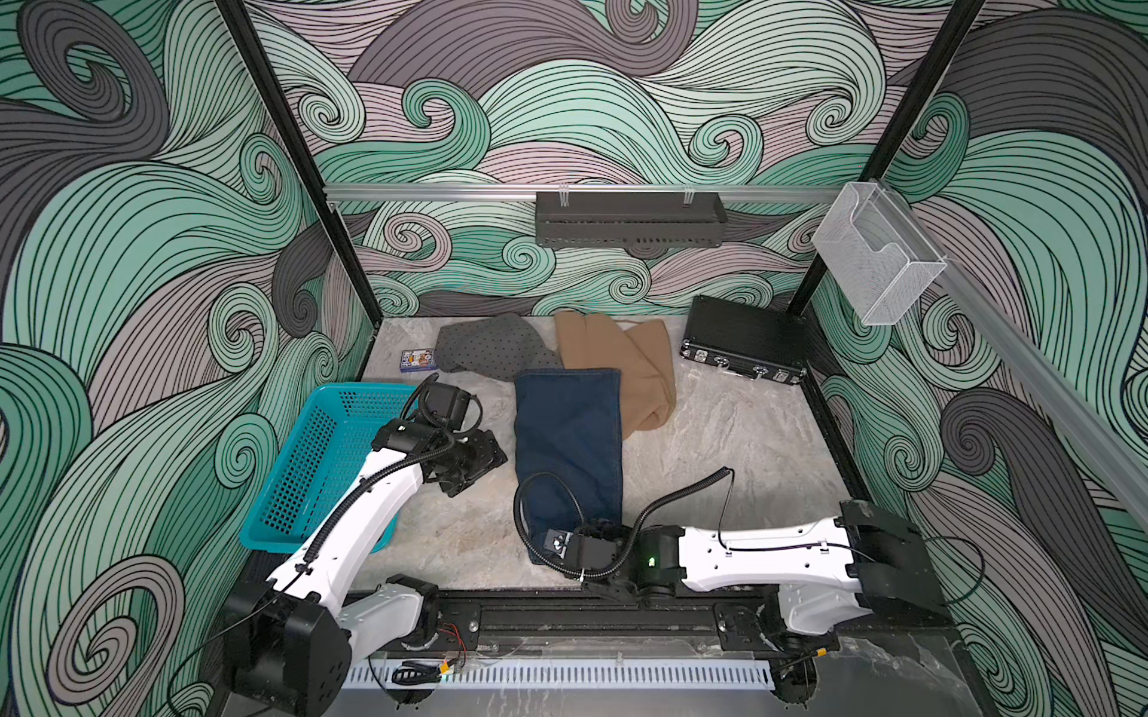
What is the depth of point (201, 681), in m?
0.673
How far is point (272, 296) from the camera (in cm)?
84.5
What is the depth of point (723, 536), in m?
0.500
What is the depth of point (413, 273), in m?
1.170
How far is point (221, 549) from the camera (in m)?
0.719
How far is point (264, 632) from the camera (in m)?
0.427
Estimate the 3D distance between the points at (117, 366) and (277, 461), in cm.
35.3
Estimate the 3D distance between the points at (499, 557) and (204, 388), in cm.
57.4
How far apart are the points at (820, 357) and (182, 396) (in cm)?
134.3
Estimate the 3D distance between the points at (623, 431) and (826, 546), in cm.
56.8
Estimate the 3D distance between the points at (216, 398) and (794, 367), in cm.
117.3
